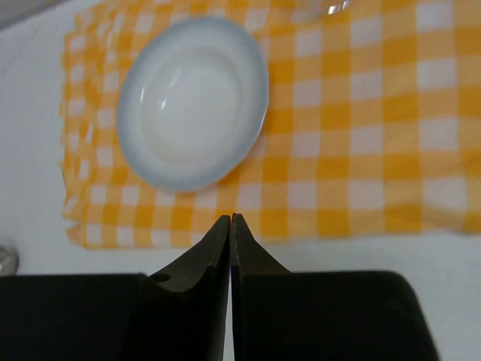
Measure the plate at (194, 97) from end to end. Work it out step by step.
Real size ~ 17.6 cm
Endpoints: (146, 180), (240, 27)
Size in the image = sqrt((240 - 146)**2 + (180 - 27)**2) = 180 px
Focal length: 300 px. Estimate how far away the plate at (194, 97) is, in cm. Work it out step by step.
Distance = focal length * real size / size in the image = 300 * 17.6 / 180 = 29.3 cm
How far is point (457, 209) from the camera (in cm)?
20.1
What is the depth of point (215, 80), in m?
0.315
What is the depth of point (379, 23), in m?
0.256
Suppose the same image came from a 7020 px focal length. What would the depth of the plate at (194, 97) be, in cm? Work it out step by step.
Distance = focal length * real size / size in the image = 7020 * 17.6 / 180 = 686.4 cm
